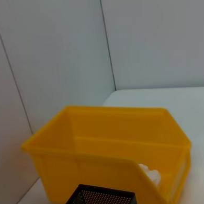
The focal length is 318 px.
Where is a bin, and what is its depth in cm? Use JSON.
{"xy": [112, 157], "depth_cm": 39.9}
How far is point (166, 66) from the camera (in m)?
0.820
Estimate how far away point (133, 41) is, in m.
0.817
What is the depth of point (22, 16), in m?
0.544
